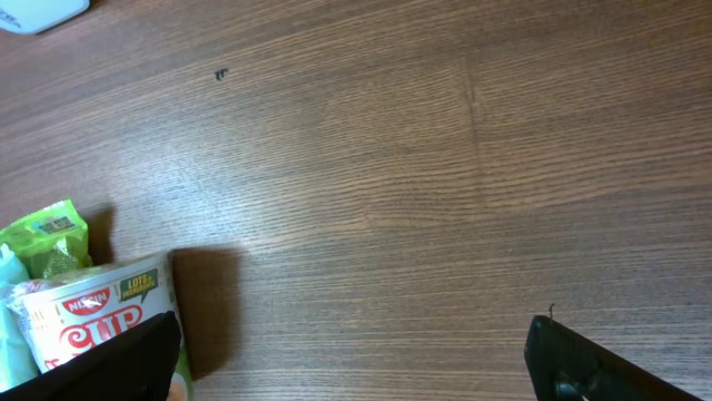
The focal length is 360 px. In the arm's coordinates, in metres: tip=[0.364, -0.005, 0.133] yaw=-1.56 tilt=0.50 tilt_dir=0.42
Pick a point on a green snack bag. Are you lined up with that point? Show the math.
Green snack bag: pixel (46, 237)
Going straight down, the gripper lands at: (400, 259)
Error right in the image ≈ -0.276 m
Error up in the image ≈ 0.008 m
Image right, in the arm's axes = (cos(yaw), sin(yaw)) = (cos(-1.56), sin(-1.56)) = (0.011, -1.000)
Image up, in the arm's axes = (-sin(yaw), cos(yaw)) = (1.000, 0.011)
Move = error right * image right + error up * image up = -0.276 * (0.011, -1.000) + 0.008 * (1.000, 0.011) = (0.005, 0.276) m
Goal = tip + move = (0.364, -0.005) + (0.005, 0.276) = (0.369, 0.271) m
Distance to move = sqrt(0.005^2 + 0.276^2) = 0.276 m
Lined up (within 0.02 m)? 0.276 >= 0.02, so no
